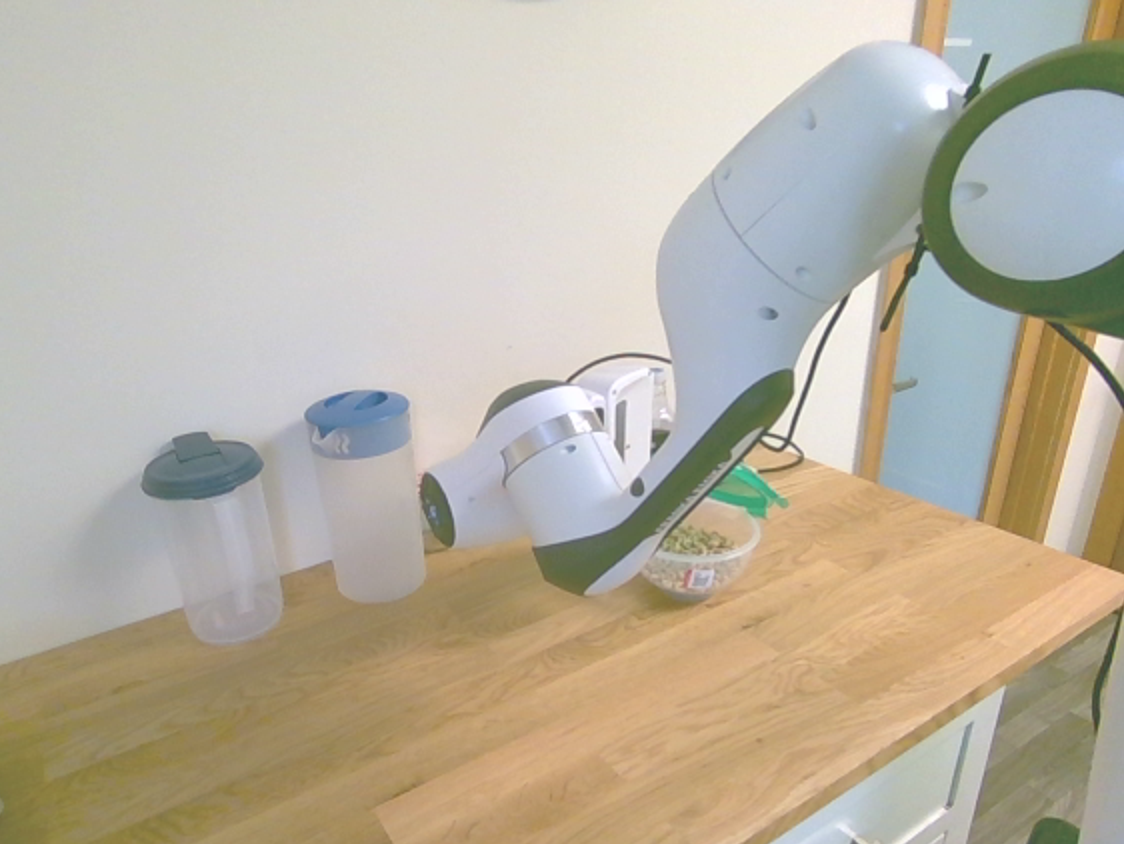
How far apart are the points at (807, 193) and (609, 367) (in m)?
0.381
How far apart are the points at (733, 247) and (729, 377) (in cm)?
7.9
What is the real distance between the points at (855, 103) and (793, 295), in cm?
10.0
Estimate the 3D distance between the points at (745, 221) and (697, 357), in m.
0.086
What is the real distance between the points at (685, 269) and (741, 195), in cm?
5.3
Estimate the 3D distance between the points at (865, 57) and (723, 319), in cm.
14.5
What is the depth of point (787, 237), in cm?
42.5
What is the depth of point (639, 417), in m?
0.793
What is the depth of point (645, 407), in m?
0.794
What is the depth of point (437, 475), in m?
0.675
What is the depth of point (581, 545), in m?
0.597
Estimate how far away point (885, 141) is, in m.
0.385
